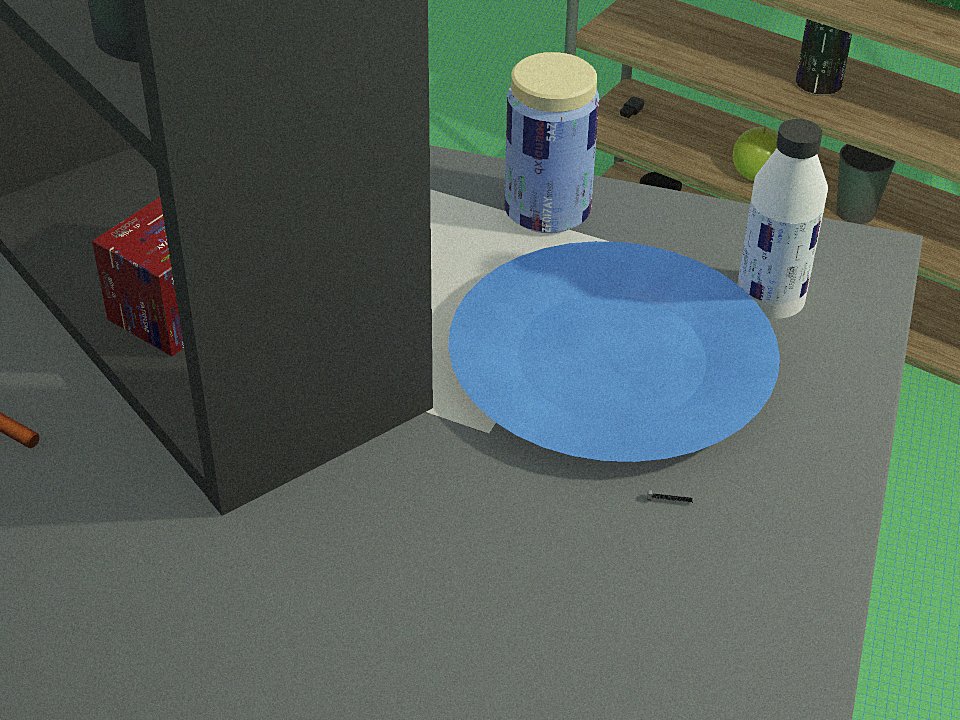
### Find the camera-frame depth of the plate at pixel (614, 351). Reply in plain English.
The distance from the camera to the plate at pixel (614, 351) is 1.105m.

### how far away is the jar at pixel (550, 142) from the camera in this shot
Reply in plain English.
The estimated depth of the jar at pixel (550, 142) from the camera is 1.149m.

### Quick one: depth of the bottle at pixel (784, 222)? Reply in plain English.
In camera coordinates, the bottle at pixel (784, 222) has a depth of 1.082m.

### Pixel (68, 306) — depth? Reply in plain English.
The depth of pixel (68, 306) is 1.113m.

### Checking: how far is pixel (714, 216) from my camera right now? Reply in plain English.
The distance between the lens and pixel (714, 216) is 1.234m.

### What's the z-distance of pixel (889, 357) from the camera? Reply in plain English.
Pixel (889, 357) has a depth from the camera of 1.111m.

